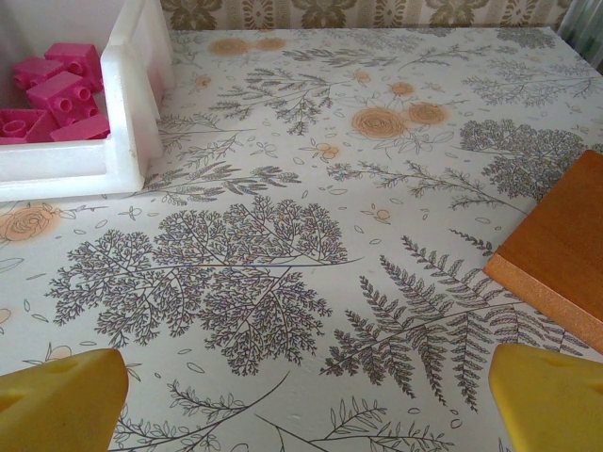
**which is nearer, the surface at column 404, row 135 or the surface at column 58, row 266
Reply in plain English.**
That's the surface at column 58, row 266.

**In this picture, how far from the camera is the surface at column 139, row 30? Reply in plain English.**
Looks like 23 cm.

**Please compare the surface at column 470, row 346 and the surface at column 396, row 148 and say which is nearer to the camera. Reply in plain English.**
The surface at column 470, row 346 is nearer the lens.

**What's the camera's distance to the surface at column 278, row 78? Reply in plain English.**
Depth: 32 cm.

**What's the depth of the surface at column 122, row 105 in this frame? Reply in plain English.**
The depth is 19 cm.

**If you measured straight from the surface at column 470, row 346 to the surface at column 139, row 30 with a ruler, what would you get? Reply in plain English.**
~26 cm

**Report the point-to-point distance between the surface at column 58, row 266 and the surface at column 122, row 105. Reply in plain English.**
9 cm or so.

